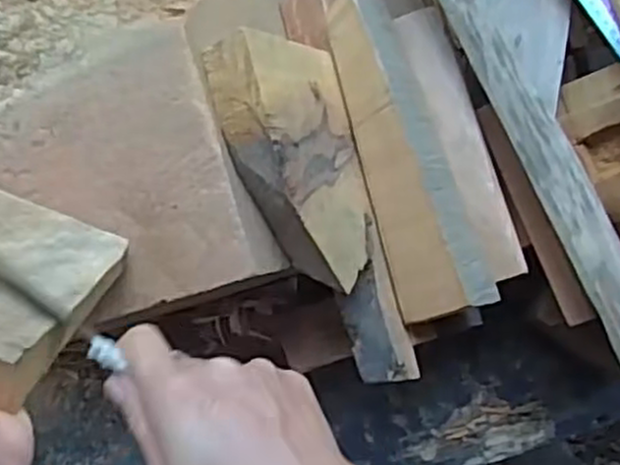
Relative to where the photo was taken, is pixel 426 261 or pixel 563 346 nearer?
pixel 426 261

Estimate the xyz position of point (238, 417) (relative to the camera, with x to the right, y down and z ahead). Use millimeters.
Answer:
(-31, 81, 335)

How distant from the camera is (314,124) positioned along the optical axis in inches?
20.53

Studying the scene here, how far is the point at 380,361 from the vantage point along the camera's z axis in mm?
527

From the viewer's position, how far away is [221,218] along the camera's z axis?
0.490 m

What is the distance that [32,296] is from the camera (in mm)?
388

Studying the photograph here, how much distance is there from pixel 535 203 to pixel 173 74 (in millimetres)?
277

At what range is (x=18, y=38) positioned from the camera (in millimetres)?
500

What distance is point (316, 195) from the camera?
1.636 ft

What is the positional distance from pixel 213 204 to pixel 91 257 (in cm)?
8.7

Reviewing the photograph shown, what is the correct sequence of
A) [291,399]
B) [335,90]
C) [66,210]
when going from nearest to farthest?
[291,399] → [66,210] → [335,90]

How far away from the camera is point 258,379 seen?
0.355 m

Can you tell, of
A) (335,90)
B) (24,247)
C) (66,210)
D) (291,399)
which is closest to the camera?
(291,399)

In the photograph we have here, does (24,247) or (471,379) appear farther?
(471,379)

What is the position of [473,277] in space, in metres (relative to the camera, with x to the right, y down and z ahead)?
(0.113, 0.031, 0.516)

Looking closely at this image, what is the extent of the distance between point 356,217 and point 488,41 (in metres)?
0.172

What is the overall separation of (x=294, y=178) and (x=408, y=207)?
0.091m

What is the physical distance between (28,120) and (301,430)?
27.7 cm

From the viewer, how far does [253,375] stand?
0.357 metres

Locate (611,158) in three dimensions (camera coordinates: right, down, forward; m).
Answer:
(0.246, -0.060, 0.598)

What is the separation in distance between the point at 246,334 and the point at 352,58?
0.245 metres

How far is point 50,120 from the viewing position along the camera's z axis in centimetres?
48.9

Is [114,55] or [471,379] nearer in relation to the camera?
[114,55]
